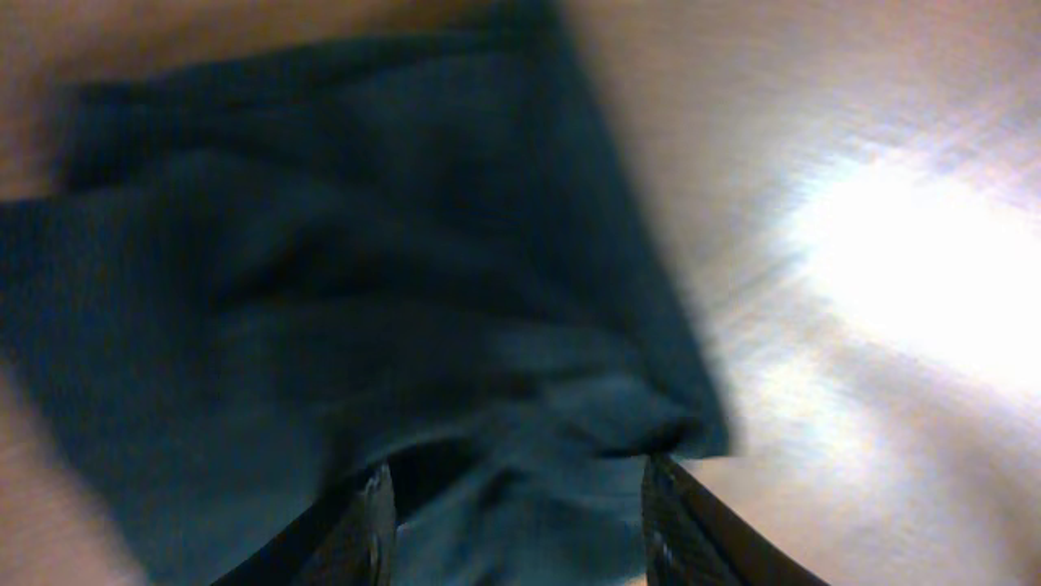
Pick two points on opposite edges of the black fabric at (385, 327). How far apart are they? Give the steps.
Real size: about 19.9 cm
Edges: (35, 400), (661, 270)
Apparent size = sqrt((661 - 35)^2 + (400 - 270)^2) = 639 px
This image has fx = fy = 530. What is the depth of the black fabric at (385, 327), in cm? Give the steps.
Depth = focal length * real size / apparent size = 530 * 19.9 / 639 = 16.5 cm
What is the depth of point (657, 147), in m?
0.18
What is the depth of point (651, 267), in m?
0.18
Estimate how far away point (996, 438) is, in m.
0.23
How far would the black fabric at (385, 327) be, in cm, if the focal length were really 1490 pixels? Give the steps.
Depth = focal length * real size / apparent size = 1490 * 19.9 / 639 = 46.4 cm
